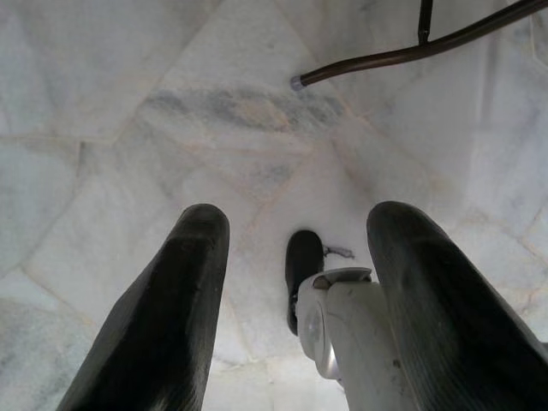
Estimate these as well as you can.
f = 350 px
How far is the point at (320, 109) to the table leg located at (410, 51)?
[a] 366 mm [b] 98 mm [c] 189 mm [d] 51 mm
[c] 189 mm
How far is the point at (412, 96) to the point at (33, 294)?
[a] 1154 mm [b] 584 mm [c] 821 mm [d] 416 mm
[c] 821 mm
How far is the point at (94, 18) to the point at (32, 152)?
[a] 289 mm [b] 598 mm
[a] 289 mm
